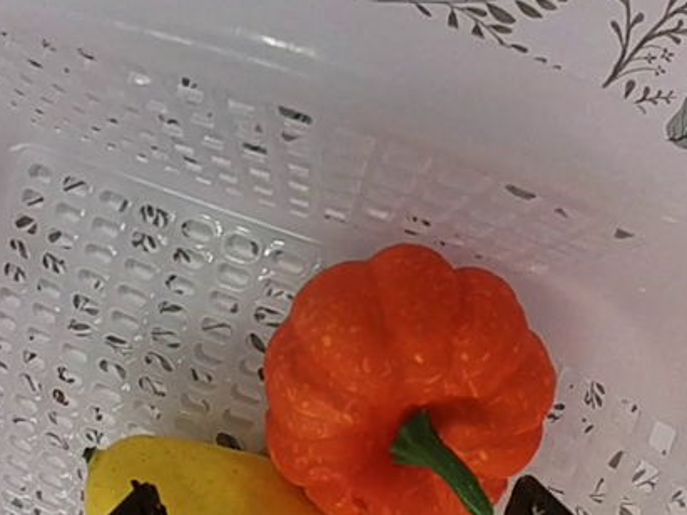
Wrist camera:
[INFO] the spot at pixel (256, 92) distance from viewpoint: 0.09 m
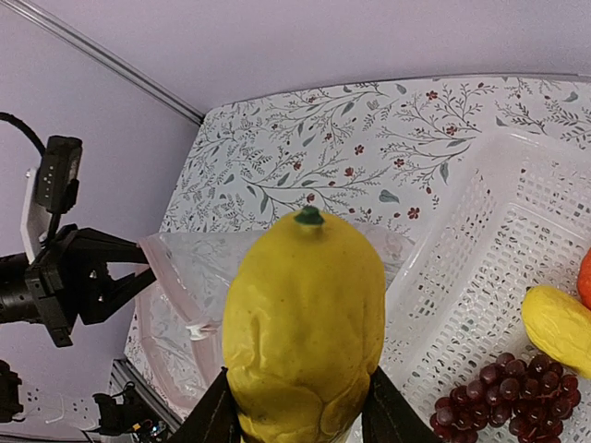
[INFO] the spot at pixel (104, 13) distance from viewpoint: 0.47 m
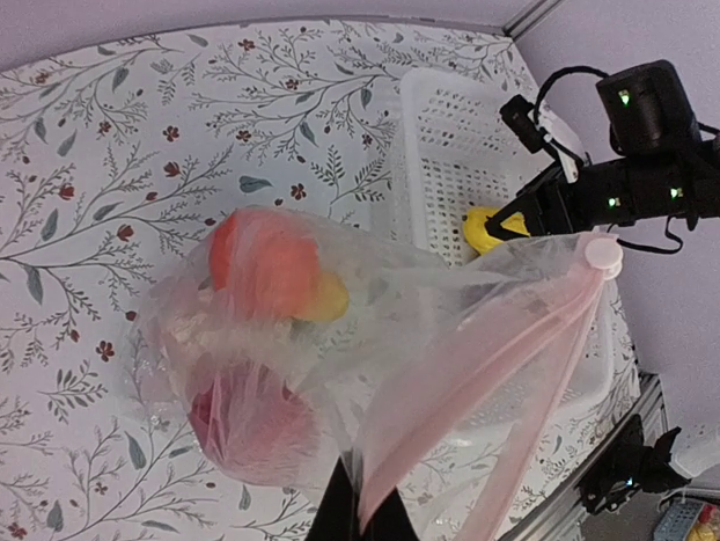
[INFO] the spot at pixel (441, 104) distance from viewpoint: 0.39 m
